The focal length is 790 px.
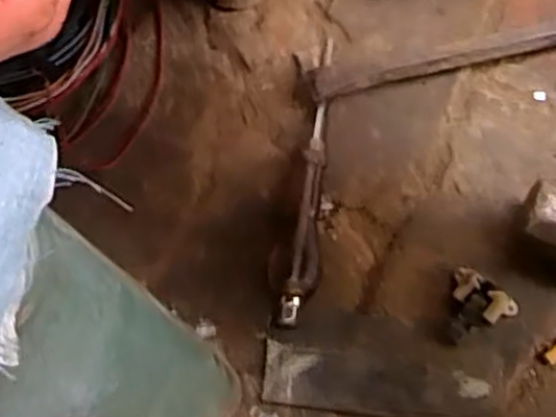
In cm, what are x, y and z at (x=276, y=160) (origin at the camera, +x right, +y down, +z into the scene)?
(-0.1, -3.3, 53.7)

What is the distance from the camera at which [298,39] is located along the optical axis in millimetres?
576

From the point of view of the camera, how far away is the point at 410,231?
1.676ft

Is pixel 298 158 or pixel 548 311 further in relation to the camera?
pixel 298 158

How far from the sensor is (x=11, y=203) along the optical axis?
20.3 cm

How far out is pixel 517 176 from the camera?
0.515 m

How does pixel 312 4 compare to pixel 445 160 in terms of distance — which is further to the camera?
pixel 312 4

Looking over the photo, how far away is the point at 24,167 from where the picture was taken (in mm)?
212

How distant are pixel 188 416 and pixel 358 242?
6.94 inches

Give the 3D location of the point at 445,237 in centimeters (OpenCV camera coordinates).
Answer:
(10.7, 1.8, 50.4)

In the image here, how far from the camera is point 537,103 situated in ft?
1.773

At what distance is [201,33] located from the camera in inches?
22.57

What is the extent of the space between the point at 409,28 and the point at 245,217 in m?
0.186

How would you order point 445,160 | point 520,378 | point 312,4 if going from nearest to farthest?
1. point 520,378
2. point 445,160
3. point 312,4

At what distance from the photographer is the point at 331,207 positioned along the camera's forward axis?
20.59 inches

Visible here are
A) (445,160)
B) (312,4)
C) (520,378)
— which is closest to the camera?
(520,378)

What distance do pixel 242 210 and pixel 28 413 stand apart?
0.288 m

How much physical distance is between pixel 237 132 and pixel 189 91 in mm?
46

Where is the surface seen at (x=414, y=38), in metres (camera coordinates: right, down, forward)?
(0.098, -0.122, 0.564)

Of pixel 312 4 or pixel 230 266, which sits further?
pixel 312 4

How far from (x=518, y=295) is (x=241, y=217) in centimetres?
18.0

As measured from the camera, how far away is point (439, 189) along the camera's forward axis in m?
0.520

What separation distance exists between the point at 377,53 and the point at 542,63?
0.116 metres
